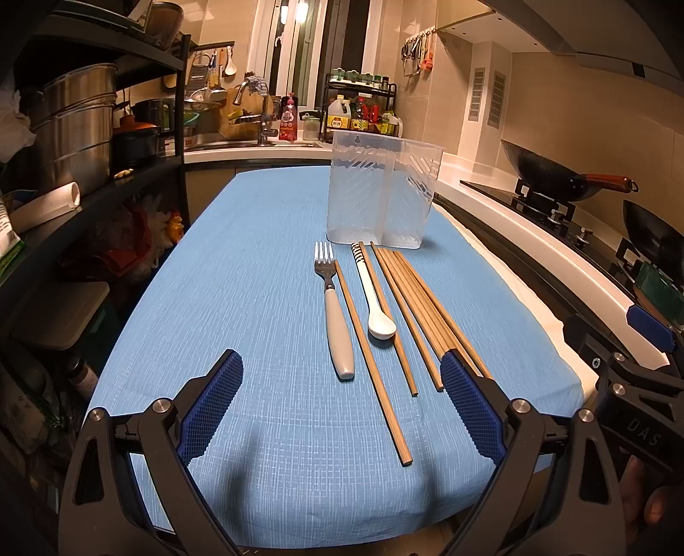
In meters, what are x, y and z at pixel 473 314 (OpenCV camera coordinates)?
(0.140, 0.039, 0.254)

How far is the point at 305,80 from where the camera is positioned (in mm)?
1251

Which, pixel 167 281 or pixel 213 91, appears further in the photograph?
pixel 213 91

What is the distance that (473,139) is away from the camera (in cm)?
100.2

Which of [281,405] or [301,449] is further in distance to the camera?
[281,405]

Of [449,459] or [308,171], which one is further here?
[308,171]

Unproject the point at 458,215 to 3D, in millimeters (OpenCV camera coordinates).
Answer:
(271, -146, 562)

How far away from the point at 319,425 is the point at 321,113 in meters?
1.544

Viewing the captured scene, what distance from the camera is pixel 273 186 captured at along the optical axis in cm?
59.0

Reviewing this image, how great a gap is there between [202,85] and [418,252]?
1.520m

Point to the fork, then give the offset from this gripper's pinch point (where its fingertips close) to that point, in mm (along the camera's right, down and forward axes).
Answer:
[331, 308], offset (-9, -8, 99)

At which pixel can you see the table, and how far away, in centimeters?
[240,308], 23.1 centimeters

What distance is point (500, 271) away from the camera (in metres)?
0.351

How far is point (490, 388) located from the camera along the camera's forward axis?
3.07 inches

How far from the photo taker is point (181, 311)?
0.214 meters

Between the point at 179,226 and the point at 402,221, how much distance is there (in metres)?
0.928

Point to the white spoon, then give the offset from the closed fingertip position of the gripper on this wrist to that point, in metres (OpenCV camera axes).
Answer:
(374, 300), offset (0.031, -0.013, 0.122)

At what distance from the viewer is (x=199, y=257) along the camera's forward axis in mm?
296

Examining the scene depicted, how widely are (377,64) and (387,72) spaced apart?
9.1cm

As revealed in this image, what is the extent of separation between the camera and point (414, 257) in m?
0.355
